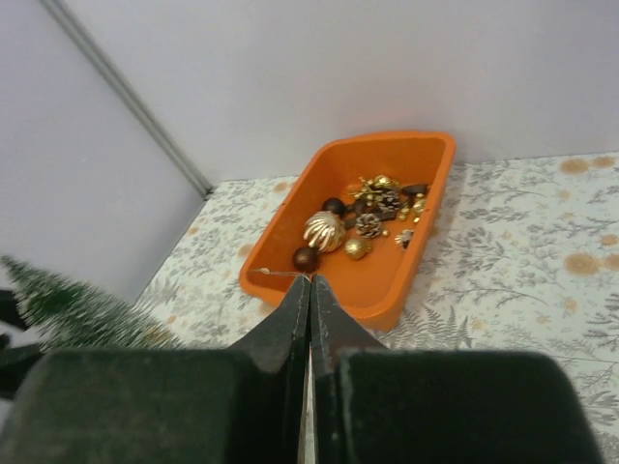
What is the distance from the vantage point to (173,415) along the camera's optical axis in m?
0.030

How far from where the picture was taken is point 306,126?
817 millimetres

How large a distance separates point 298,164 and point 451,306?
0.524 m

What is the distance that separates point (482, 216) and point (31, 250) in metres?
0.884

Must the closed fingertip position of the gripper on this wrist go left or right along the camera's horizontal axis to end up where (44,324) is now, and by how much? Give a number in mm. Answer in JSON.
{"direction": "left", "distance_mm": 226}

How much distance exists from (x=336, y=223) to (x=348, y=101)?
244mm

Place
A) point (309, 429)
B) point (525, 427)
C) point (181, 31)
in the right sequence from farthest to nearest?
point (181, 31)
point (309, 429)
point (525, 427)

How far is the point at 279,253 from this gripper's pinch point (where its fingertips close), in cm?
53.6

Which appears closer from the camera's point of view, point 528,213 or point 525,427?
point 525,427

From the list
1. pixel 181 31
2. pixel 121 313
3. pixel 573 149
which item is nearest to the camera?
pixel 121 313

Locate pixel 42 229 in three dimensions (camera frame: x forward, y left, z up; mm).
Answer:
(793, 574, 14)

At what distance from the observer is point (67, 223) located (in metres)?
0.834

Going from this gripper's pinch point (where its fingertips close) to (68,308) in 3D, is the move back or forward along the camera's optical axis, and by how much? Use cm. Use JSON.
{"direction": "forward", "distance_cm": 18.0}

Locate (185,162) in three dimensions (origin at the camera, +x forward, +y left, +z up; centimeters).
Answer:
(106.6, 36.1, 20.7)

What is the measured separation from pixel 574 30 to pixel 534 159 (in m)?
0.221

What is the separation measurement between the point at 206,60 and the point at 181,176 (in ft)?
1.299

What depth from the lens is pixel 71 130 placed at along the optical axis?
2.730 feet

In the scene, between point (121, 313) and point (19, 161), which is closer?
point (121, 313)

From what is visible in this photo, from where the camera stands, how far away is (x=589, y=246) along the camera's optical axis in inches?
20.64

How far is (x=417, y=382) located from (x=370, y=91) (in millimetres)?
724

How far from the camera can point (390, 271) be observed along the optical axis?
2.081 ft

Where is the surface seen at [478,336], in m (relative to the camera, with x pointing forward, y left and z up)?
(0.509, -0.223, -0.136)

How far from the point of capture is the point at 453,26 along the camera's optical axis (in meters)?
0.557

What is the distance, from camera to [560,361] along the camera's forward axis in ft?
1.470

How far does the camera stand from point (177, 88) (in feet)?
2.839

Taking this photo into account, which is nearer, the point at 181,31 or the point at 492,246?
the point at 492,246

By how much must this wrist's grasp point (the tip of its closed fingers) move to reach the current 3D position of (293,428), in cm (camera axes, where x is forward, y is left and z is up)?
(-9.0, 0.1, -1.1)
